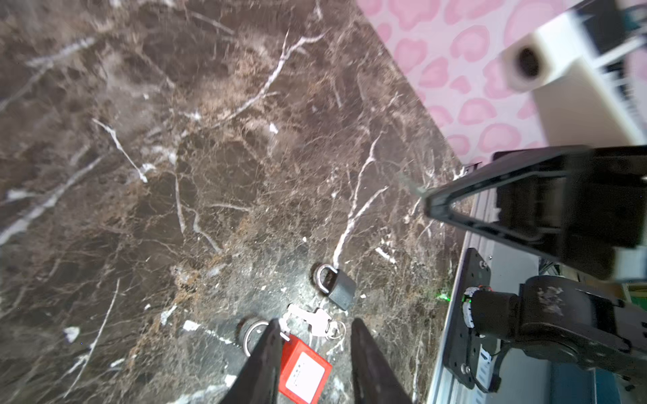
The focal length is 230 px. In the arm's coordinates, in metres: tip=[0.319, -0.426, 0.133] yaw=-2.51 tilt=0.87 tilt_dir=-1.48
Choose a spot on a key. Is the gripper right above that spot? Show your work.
Key: pixel (317, 318)
Spot straight below the gripper: (237, 296)
Offset right in the image ≈ 0.084 m
Offset up in the image ≈ -0.026 m
Image right, in the arm's axes = (cos(yaw), sin(yaw)) = (cos(-2.51), sin(-2.51)) = (-0.807, -0.590)
Image up, in the arm's axes = (-sin(yaw), cos(yaw)) = (0.590, -0.807)
Move = offset right * image right + offset up * image up = 0.084 * (-0.807, -0.590) + (-0.026) * (0.590, -0.807) = (-0.083, -0.029) m
New position = tip + move = (0.319, -0.426) + (-0.083, -0.029) = (0.236, -0.455) m
Distance to move = sqrt((-0.083)^2 + (-0.029)^2) = 0.088 m
Lined up (within 0.02 m)? 0.088 >= 0.02, so no
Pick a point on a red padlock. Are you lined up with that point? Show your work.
Red padlock: pixel (306, 369)
Spot straight below the gripper: (237, 296)
Offset right in the image ≈ 0.059 m
Offset up in the image ≈ -0.059 m
Image right, in the arm's axes = (cos(yaw), sin(yaw)) = (cos(-2.51), sin(-2.51)) = (-0.807, -0.590)
Image up, in the arm's axes = (-sin(yaw), cos(yaw)) = (0.590, -0.807)
Move = offset right * image right + offset up * image up = 0.059 * (-0.807, -0.590) + (-0.059) * (0.590, -0.807) = (-0.082, 0.013) m
New position = tip + move = (0.319, -0.426) + (-0.082, 0.013) = (0.237, -0.413) m
Distance to move = sqrt((-0.082)^2 + 0.013^2) = 0.083 m
Lined up (within 0.02 m)? 0.083 >= 0.02, so no
